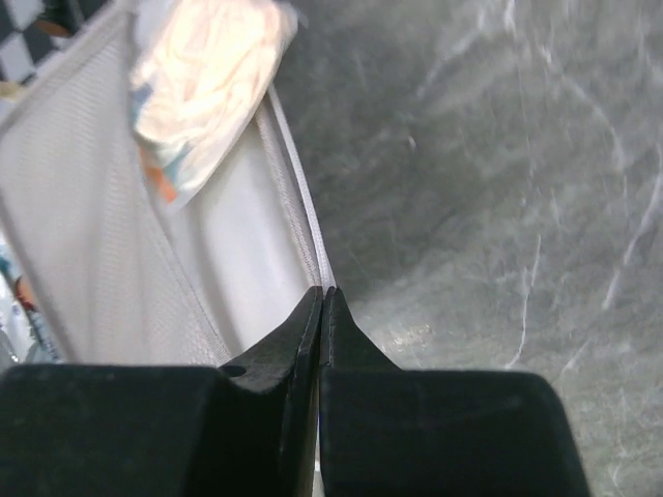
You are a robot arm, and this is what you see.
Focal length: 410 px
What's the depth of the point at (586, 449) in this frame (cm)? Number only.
26
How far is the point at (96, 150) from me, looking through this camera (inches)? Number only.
10
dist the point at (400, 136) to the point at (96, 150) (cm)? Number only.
19
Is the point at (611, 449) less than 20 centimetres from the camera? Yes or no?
No
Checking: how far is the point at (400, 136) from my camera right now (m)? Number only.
0.27
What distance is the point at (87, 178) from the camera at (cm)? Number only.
26
